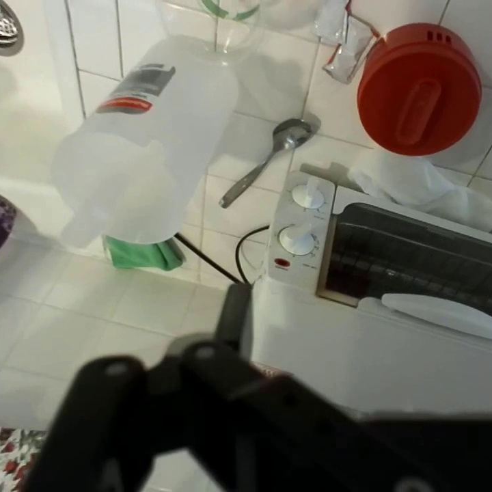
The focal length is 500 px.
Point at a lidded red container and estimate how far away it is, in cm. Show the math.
Position in the image: (419, 89)
Edge pixels: (363, 71), (479, 110)
Size in pixels = √((479 - 363)² + (110 - 71)²) = 122 px
True size ≈ 11.9 cm
Depth = focal length · true size / size in pixels = 500 · 11.9 / 122 = 48.8 cm
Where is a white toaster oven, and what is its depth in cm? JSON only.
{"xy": [419, 374], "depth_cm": 59.0}
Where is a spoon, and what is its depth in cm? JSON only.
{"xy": [292, 135], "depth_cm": 59.9}
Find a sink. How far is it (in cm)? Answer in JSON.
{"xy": [12, 143], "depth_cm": 85.9}
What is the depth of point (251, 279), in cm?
85.7
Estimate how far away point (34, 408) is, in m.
0.70
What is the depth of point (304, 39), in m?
0.53
